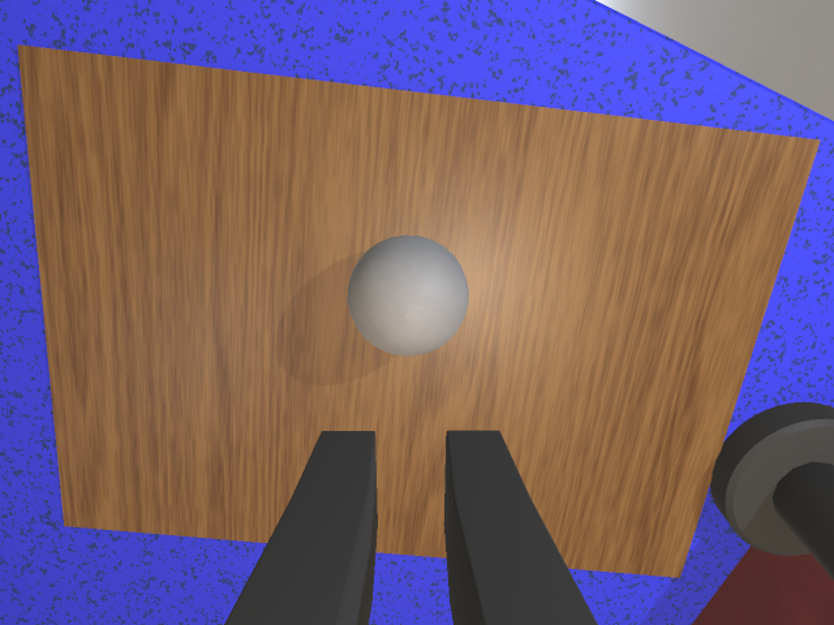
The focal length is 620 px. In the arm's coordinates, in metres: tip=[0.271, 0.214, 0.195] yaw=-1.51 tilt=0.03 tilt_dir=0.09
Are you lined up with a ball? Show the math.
Ball: pixel (408, 296)
Where the gripper would land: (410, 223)
Error right in the picture ≈ -0.001 m
Error up in the picture ≈ -0.020 m
Picture right, in the arm's axes = (cos(yaw), sin(yaw)) = (cos(-1.51), sin(-1.51)) = (0.061, -0.998)
Picture up, in the arm's axes = (-sin(yaw), cos(yaw)) = (0.998, 0.061)
Move = error right · picture right + error up · picture up = -0.001 · (0.061, -0.998) + (-0.020) · (0.998, 0.061) = (-0.020, 0.000) m
Target = tip + move = (0.271, 0.214) + (-0.020, 0.000) = (0.251, 0.214) m
Length of the move = √((-0.020)² + 0.000²) = 0.02000 m
Lined up (within 0.02 m)? 0.02000 ≥ 0.02, so no
